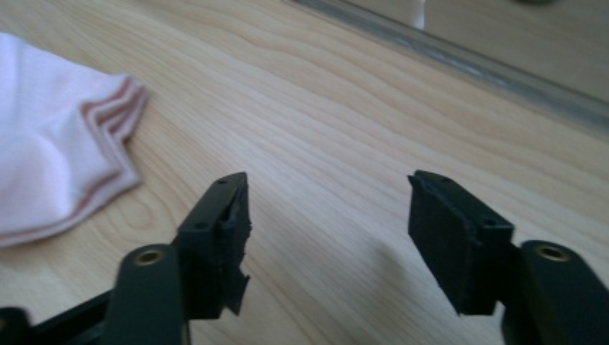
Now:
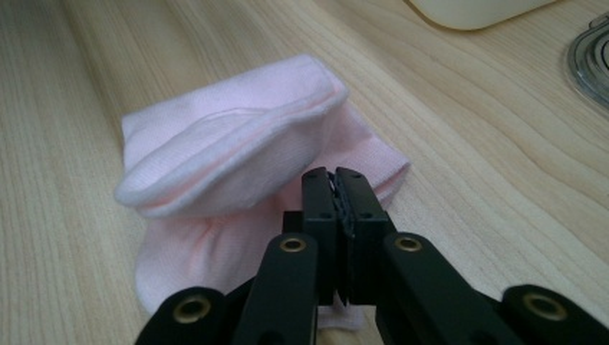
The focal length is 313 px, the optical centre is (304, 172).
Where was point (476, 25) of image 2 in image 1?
out of view
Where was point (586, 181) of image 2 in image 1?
[282, 44]
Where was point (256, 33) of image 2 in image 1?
[49, 16]
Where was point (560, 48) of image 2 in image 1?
out of view
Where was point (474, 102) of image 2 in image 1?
[214, 20]
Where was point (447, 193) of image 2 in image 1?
[190, 73]
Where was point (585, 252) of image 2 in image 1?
[277, 79]
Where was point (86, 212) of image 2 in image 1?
out of view
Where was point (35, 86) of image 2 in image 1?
out of view
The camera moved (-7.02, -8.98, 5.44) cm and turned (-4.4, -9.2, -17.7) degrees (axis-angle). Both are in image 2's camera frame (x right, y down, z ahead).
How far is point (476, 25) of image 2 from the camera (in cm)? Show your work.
In image 1: out of view, so can't triangulate
Depth ≈ 15.7 cm
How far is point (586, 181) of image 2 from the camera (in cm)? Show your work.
In image 1: (282, 44)
Lens distortion: small
Without the rotation = (282, 44) rotated by (4.4, 9.2, 17.7) degrees = (378, 21)
Shift in x = 378 − 586 = -208 px
Pixels from centre = 378 − 304 = 74 px
Depth = (focal length × move right − pixels from centre × move ahead) / shift = (313 × (-7.02) − 74 × 5.44) / (-208) = (-2197.26 − 402.56) / (-208) = -2599.82 / (-208) = 12.5 cm
